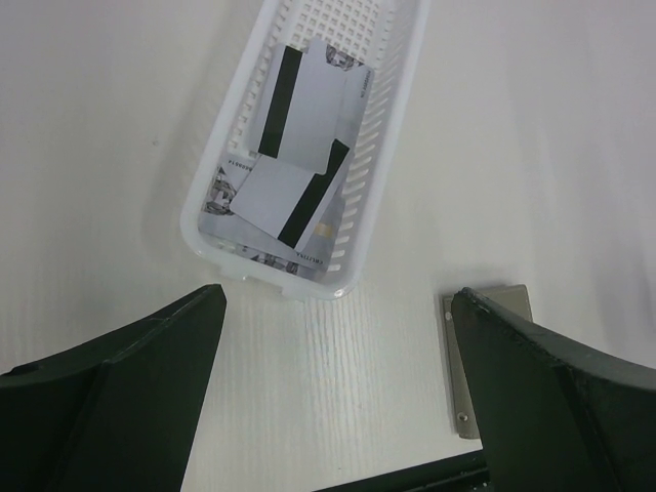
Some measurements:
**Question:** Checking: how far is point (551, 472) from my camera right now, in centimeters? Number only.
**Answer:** 7.9

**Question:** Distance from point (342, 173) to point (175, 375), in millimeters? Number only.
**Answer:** 203

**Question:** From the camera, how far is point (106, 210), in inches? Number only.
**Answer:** 9.0

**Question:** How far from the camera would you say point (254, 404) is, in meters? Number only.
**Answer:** 0.244

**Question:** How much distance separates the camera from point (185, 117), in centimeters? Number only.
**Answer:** 25.2

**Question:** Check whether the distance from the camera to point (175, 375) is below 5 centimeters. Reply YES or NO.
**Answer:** NO

